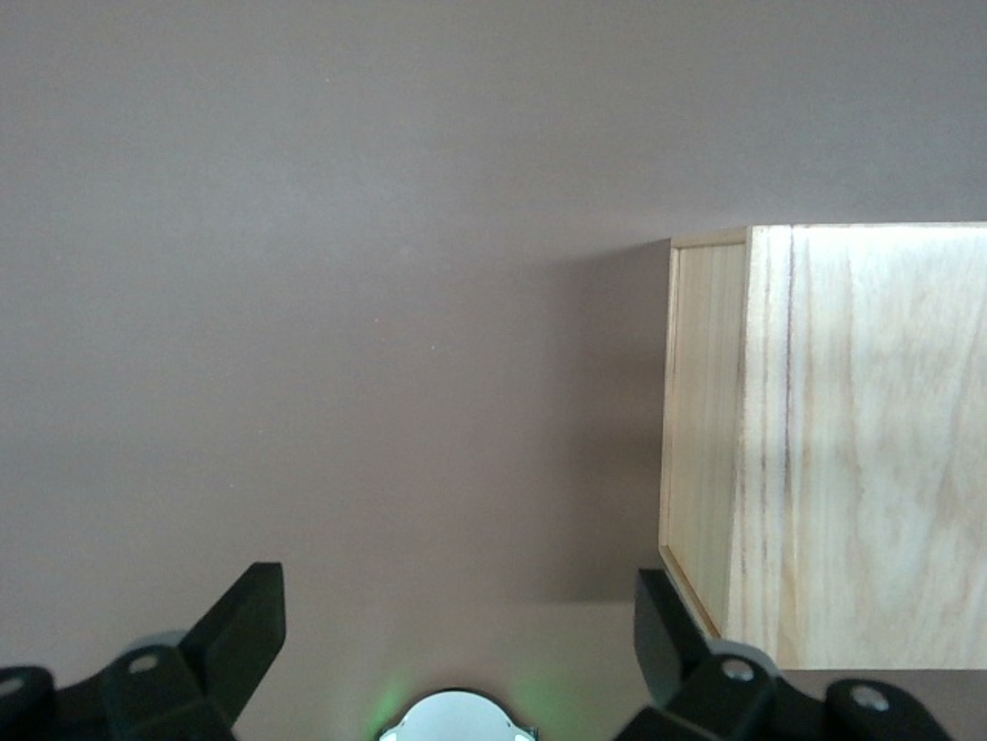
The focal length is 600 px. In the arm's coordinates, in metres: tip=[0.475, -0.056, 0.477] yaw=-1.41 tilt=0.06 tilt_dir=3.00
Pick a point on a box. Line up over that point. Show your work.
Box: at (833, 448)
Where the gripper would land: (496, 371)
Error right in the image ≈ 0.251 m
Error up in the image ≈ -0.033 m
Image right, in the arm's axes = (cos(yaw), sin(yaw)) = (cos(-1.41), sin(-1.41)) = (0.160, -0.987)
Image up, in the arm's axes = (-sin(yaw), cos(yaw)) = (0.987, 0.160)
Move = error right × image right + error up × image up = 0.251 × (0.160, -0.987) + (-0.033) × (0.987, 0.160) = (0.008, -0.253) m
Goal = tip + move = (0.475, -0.056) + (0.008, -0.253) = (0.483, -0.309) m
Length of the move = √(0.008² + (-0.253)²) = 0.253 m
Lined up already (within 0.02 m)? 0.253 ≥ 0.02, so no
